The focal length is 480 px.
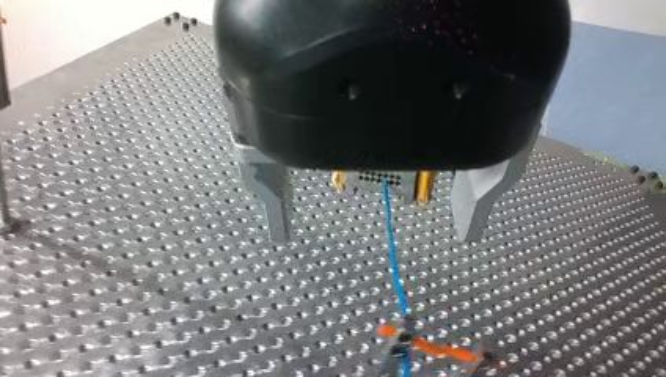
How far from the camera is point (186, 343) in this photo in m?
0.323

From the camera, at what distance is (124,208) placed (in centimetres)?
40.9

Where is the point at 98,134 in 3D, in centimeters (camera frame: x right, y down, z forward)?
(-24.0, -6.9, 47.9)

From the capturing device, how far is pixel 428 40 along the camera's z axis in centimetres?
7.1

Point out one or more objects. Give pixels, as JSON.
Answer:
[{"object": "orange clip", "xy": [428, 349]}]

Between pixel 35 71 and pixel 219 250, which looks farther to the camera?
pixel 35 71

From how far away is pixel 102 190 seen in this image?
16.42 inches

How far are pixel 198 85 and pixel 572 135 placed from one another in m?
0.765

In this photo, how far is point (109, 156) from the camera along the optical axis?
45.5 centimetres

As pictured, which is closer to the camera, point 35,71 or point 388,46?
point 388,46

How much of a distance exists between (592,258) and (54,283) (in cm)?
51.5

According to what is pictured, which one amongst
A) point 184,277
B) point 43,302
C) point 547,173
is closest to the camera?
point 43,302

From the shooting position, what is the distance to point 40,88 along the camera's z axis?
0.513 meters

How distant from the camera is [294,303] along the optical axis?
376 millimetres

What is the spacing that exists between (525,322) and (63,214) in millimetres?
397

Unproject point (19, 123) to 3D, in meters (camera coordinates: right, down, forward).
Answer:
(-0.306, -0.077, 0.459)

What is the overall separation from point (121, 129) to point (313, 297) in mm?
277

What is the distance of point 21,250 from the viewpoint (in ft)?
1.134
